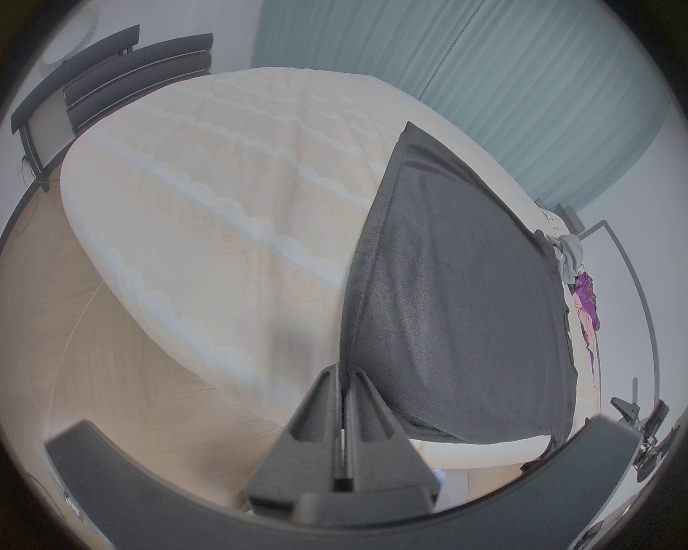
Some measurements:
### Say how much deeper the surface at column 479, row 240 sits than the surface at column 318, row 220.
About 6.6 cm

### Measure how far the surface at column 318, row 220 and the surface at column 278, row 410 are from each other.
About 12.8 cm

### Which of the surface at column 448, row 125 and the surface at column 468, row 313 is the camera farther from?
The surface at column 448, row 125

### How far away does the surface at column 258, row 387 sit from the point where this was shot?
About 8.6 cm

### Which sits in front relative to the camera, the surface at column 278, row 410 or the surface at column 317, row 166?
The surface at column 278, row 410

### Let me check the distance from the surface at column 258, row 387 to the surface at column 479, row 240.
About 26.7 cm

